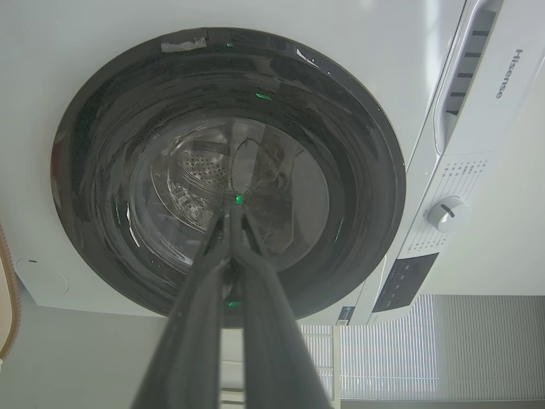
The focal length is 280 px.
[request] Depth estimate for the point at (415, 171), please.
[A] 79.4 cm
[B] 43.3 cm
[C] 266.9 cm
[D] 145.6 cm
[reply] [B] 43.3 cm
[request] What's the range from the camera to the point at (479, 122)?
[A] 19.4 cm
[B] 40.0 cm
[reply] [B] 40.0 cm
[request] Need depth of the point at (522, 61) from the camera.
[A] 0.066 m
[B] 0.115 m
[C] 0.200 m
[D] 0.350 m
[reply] [D] 0.350 m
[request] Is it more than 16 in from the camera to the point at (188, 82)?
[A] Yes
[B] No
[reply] [B] No
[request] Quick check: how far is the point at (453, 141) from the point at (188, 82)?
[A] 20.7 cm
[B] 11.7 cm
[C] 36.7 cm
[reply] [C] 36.7 cm
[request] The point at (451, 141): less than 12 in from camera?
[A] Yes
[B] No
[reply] [B] No
